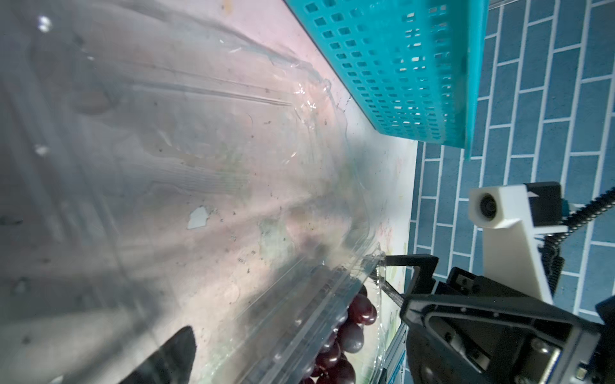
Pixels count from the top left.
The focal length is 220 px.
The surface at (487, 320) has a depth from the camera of 4.9 in.
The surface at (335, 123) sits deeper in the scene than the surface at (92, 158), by 5.1 in.
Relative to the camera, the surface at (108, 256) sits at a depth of 3.4 in.
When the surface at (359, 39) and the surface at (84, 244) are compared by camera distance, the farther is the surface at (359, 39).
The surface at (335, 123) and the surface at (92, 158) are 7.1 in apart.
